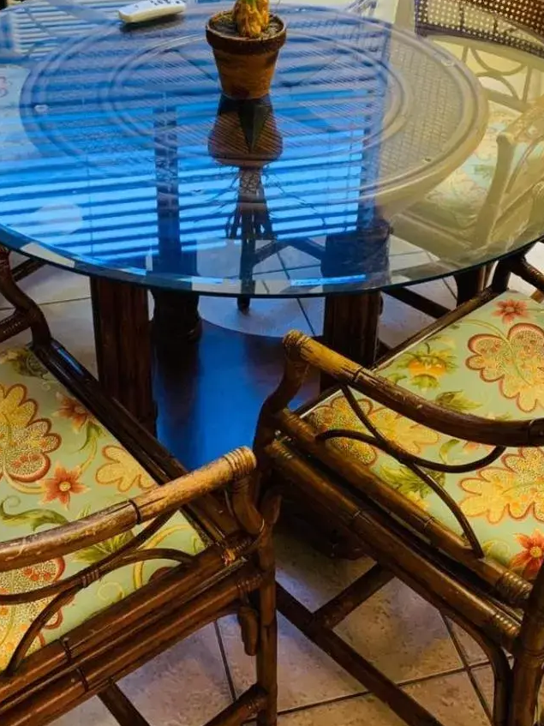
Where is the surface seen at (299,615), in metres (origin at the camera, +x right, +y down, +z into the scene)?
(0.04, 0.38, 1.61)

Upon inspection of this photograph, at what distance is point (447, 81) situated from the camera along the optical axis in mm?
1686

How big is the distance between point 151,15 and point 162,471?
2.97 feet

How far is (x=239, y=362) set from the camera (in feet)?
6.86

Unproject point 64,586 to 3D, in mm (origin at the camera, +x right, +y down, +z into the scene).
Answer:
(-213, 228, 1090)

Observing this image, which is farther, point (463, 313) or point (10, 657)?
point (463, 313)

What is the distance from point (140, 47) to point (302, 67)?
0.29 m

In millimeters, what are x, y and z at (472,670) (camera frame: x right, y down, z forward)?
(316, 479, 1659)

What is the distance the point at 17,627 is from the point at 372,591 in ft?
1.99

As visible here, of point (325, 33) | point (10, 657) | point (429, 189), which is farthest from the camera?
point (325, 33)

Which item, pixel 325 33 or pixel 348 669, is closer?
pixel 348 669

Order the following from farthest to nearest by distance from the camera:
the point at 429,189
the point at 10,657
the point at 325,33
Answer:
1. the point at 325,33
2. the point at 429,189
3. the point at 10,657

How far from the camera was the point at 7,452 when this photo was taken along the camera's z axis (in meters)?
1.35

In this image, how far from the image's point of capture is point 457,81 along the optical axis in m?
1.69

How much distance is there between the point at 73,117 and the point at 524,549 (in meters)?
0.91

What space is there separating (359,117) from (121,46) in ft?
1.57

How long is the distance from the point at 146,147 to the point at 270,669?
0.76 m

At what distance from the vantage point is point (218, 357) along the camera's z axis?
6.88 ft

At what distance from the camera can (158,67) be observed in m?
1.69

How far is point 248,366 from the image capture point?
2.08 meters

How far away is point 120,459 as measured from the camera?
135 cm

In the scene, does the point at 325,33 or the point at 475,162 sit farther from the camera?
the point at 325,33

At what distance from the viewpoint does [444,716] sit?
1.60m
